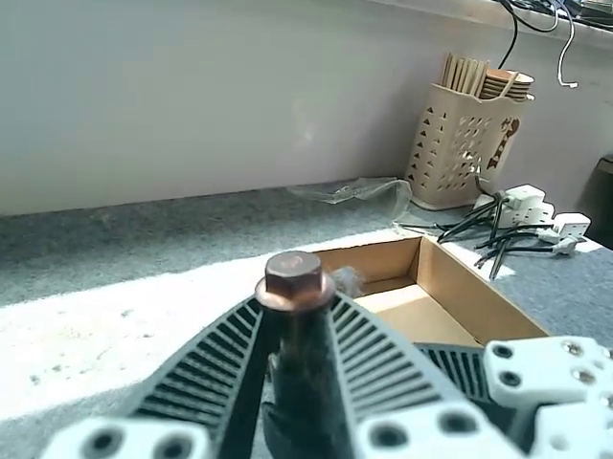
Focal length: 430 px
How far would I have to move to get from the point at [47, 351] to the point at [593, 203] in a straight line? I need it in centimetres. Number only. 115.5
The point at [432, 233] — depth? I need it in centimetres. Number only. 54.1
Compute the depth of the point at [52, 33] in camera coordinates. I need it in centimetres. Number only. 36.8
Estimate depth: the point at [47, 351]. I need it in centimetres. Number only. 28.8
am i right that the point at [12, 430] is further from camera than the point at [445, 285]
Write 1 for yes and 0 for no. 0
How far would I have to move to get from the point at [12, 430] to the point at [445, 285] in a straight line? I need it in centimetres. Number only. 33.4
Tell me the distance between the camera and the point at [609, 205]. I need it in centimetres. Number only. 109.5
